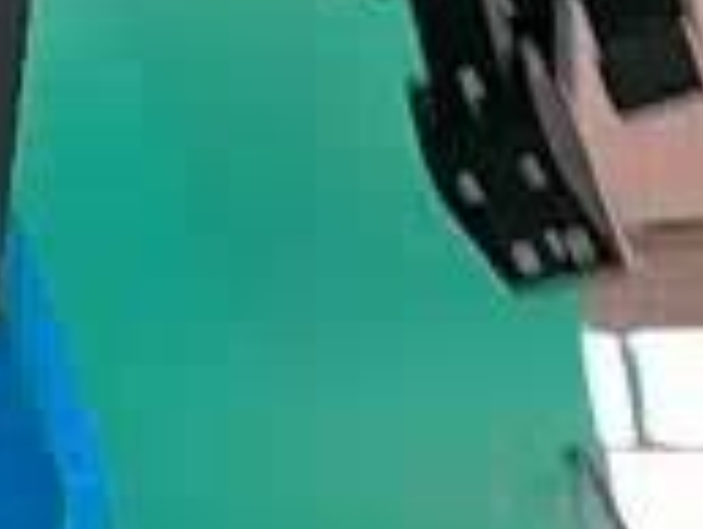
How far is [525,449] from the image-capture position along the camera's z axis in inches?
37.10

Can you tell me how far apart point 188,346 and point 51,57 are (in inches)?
6.04

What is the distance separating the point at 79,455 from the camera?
354mm

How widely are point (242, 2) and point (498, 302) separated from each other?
1.174ft

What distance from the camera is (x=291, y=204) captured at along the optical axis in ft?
2.216

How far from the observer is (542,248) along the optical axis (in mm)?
254

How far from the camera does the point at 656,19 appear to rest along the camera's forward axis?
333 millimetres

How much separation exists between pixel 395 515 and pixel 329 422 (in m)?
0.100

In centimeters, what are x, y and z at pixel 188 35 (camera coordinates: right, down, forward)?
(-8.4, -11.5, 60.4)

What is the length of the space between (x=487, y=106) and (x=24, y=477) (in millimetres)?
196

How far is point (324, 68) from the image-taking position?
0.721 metres

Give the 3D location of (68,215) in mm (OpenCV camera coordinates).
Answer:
(-125, -21, 514)

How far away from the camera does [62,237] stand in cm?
50.8

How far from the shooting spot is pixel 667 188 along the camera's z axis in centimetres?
249.4

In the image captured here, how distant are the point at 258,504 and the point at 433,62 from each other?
0.416 meters

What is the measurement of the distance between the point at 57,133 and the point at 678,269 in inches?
87.34

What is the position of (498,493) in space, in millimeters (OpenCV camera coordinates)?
(109, 174, 887)

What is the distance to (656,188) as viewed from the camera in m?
2.506
